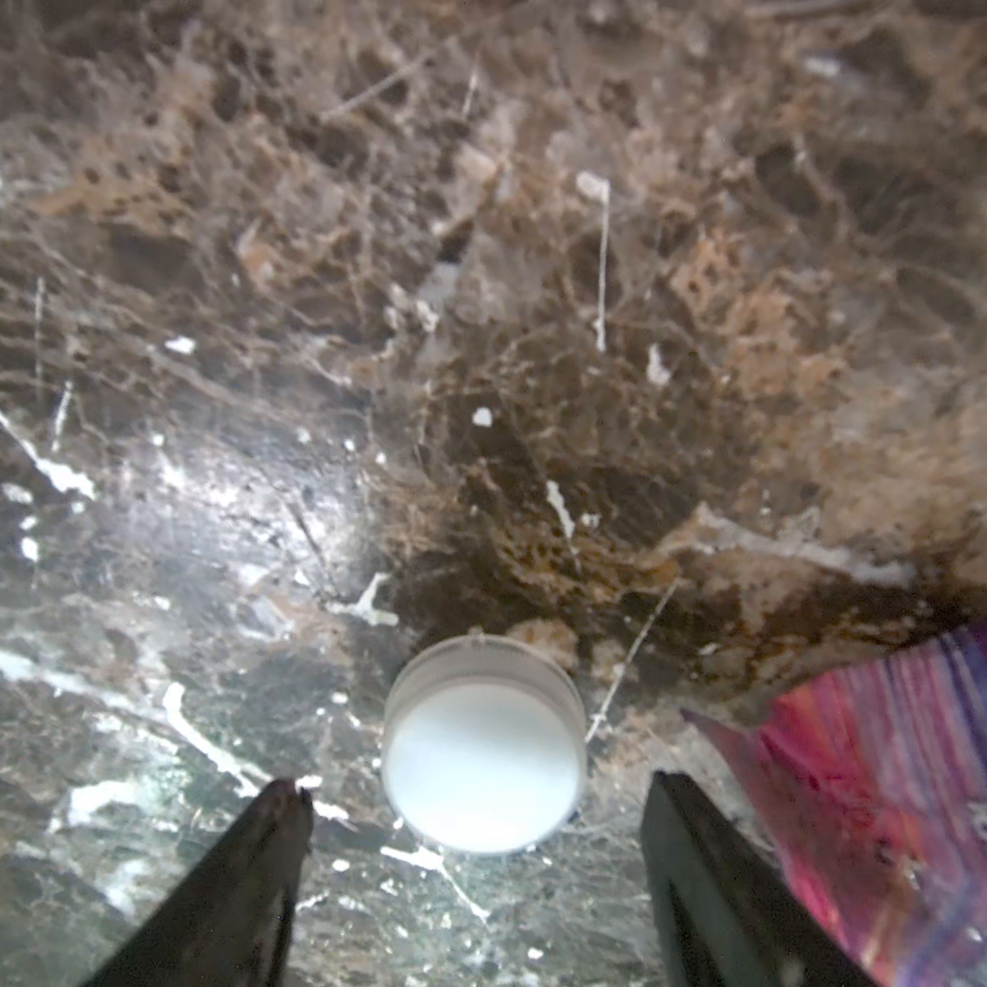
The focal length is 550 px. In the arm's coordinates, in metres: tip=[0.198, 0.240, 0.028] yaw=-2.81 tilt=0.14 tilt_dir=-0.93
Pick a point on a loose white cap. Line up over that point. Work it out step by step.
Loose white cap: at (482, 752)
Going straight down, the gripper lands at: (485, 760)
Offset right in the image: about 0.000 m
Offset up in the image: about 0.002 m
Image right, in the arm's axes = (cos(yaw), sin(yaw)) = (cos(-2.81), sin(-2.81)) = (-0.946, -0.326)
Image up, in the arm's axes = (-sin(yaw), cos(yaw)) = (0.326, -0.946)
Move = offset right * image right + offset up * image up = 0.000 * (-0.946, -0.326) + 0.002 * (0.326, -0.946) = (0.001, -0.002) m
Goal = tip + move = (0.198, 0.240) + (0.001, -0.002) = (0.199, 0.238) m
Distance to move = sqrt(0.001^2 + (-0.002)^2) = 0.002 m
Lined up to begin with (within 0.02 m)? 0.002 < 0.02, so yes
